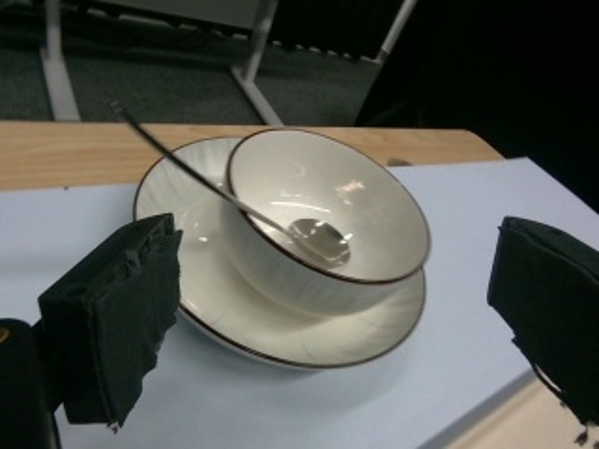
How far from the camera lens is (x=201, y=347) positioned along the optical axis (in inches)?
8.04

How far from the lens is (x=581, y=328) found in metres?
0.073

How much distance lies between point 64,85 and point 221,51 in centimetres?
88.0

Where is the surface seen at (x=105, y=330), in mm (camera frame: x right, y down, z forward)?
(-31, 17, 65)

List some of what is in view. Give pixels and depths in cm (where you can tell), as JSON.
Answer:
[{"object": "white bowl", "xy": [341, 201], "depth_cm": 25.8}, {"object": "saucer", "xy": [210, 318]}, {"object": "metal spoon", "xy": [313, 238], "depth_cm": 24.5}]

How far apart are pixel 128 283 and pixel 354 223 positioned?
0.645 feet

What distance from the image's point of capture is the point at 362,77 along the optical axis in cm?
246.0

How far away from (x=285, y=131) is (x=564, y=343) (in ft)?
0.623

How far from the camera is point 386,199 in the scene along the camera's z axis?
249mm

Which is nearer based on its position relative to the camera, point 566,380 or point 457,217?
point 566,380

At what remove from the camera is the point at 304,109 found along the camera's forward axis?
6.134 ft

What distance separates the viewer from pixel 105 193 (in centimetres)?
25.4

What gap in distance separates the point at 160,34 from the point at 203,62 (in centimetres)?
26.2

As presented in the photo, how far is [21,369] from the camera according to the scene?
5.4 centimetres

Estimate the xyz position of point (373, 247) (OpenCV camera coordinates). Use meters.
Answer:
(0.045, 0.014, 0.248)

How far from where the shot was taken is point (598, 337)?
69mm

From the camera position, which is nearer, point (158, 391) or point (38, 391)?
point (38, 391)

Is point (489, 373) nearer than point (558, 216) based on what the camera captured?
Yes
